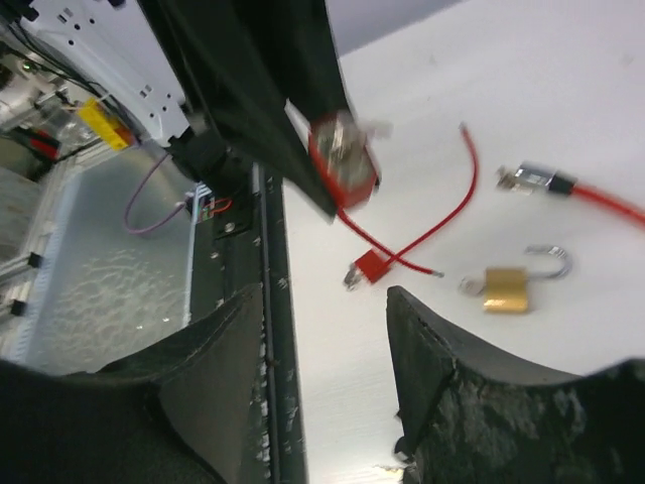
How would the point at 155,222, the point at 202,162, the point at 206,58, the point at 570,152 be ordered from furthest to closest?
the point at 155,222 → the point at 202,162 → the point at 570,152 → the point at 206,58

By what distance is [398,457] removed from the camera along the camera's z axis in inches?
14.87

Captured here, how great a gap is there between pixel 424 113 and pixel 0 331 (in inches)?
33.35

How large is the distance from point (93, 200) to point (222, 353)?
0.887 metres

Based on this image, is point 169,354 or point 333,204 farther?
point 333,204

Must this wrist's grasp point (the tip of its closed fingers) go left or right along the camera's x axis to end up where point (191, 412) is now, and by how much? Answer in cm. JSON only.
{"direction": "left", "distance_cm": 2.5}

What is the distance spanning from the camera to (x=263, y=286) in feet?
1.796

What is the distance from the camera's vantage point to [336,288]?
1.635 feet

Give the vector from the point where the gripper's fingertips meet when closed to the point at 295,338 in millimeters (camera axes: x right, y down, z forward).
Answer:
(-37, 95, 339)

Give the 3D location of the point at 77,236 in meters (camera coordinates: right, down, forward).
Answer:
(-0.502, -0.021, 0.789)

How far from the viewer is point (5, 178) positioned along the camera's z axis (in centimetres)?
213.7

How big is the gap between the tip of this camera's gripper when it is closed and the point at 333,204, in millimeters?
48

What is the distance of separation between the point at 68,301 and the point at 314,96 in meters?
0.702

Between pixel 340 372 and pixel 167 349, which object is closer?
pixel 167 349

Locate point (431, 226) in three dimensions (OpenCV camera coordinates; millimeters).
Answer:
(131, -25, 488)

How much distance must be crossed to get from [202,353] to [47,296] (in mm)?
809

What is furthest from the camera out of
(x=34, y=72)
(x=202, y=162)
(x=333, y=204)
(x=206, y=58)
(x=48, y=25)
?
(x=34, y=72)

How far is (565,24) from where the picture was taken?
566 millimetres

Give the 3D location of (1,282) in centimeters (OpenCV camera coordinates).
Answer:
(-66.9, 7.5, 80.4)

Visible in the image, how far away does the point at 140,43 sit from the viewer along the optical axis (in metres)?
0.478

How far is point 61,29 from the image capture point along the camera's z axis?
0.418 m

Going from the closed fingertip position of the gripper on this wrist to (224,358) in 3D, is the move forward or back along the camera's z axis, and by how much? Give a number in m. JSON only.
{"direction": "back", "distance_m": 0.053}

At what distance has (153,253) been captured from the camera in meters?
0.666

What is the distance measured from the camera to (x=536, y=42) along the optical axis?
1.878ft

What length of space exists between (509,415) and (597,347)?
15.29 inches

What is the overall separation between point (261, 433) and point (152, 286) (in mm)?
310
